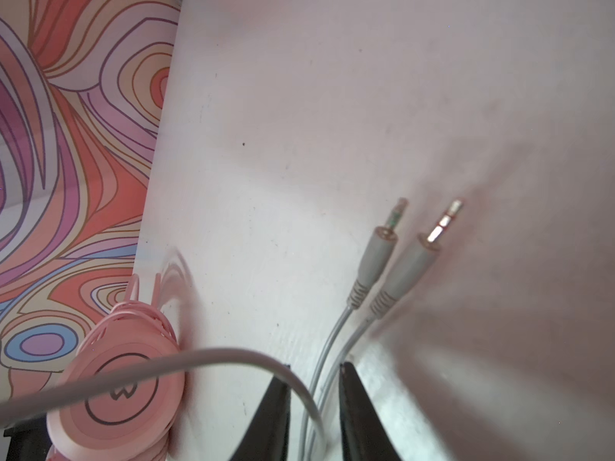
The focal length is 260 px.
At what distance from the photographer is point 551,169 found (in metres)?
0.070

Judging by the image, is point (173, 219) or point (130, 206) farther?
point (130, 206)

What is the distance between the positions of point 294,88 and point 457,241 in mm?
141

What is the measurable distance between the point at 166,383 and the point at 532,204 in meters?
0.298

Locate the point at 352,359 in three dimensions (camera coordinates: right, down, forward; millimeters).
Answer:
(20, 54, 116)

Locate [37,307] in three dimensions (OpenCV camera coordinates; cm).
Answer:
(-62.9, 16.8, 62.1)

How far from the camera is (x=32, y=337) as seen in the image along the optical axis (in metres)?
0.634

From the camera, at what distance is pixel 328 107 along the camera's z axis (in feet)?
0.476

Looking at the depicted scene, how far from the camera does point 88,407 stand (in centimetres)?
21.6

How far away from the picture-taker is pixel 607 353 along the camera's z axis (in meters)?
0.059

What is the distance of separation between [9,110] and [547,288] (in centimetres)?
79.2

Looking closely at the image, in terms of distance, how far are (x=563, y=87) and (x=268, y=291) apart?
0.159m

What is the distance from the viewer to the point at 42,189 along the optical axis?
0.561 m

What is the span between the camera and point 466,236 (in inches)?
3.33

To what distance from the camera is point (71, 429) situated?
8.10 inches

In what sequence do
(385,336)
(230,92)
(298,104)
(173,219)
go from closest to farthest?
(385,336)
(298,104)
(230,92)
(173,219)

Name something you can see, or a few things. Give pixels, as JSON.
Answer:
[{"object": "rounded W-like logo", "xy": [122, 393]}, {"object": "thin grey strands", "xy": [331, 339]}]
